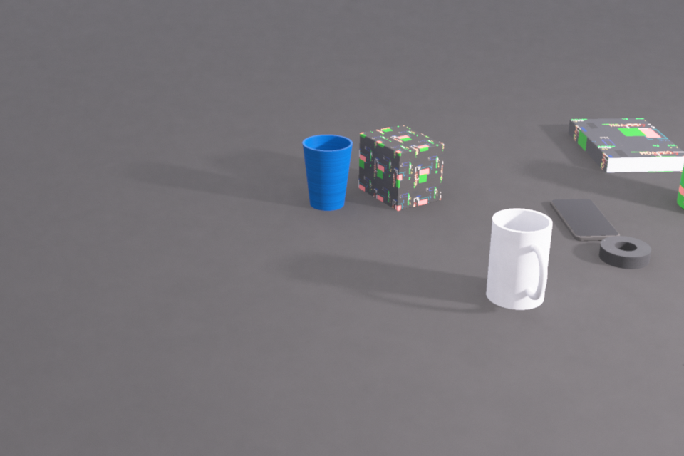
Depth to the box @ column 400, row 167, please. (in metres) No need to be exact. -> 1.5 m
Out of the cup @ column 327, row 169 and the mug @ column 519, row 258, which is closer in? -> the mug
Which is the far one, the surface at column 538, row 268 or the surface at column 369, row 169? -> the surface at column 369, row 169
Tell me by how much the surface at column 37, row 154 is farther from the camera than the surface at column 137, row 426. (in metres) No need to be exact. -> 0.7 m
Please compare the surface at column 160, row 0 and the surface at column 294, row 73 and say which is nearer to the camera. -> the surface at column 294, row 73
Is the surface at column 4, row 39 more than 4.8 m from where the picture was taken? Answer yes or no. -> no
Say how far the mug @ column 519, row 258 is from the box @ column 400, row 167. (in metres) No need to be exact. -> 0.3 m
